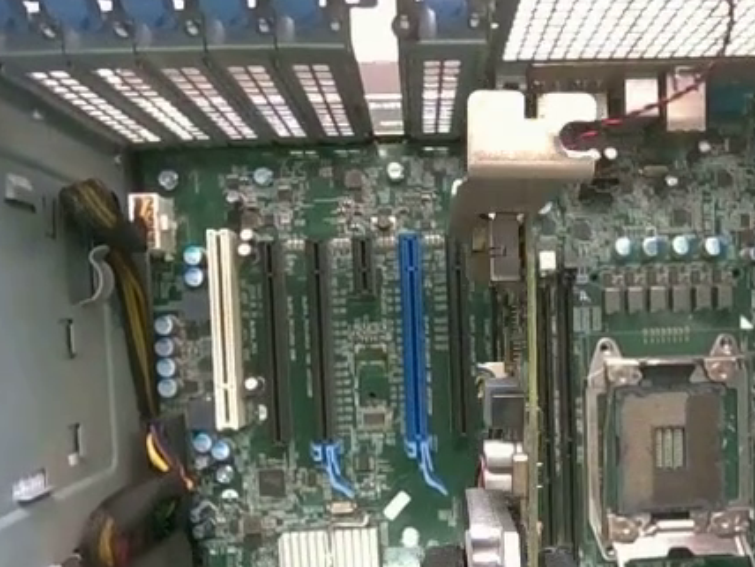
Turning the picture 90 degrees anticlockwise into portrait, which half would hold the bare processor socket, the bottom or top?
top
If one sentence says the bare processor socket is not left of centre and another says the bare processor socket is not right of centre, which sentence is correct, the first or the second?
the first
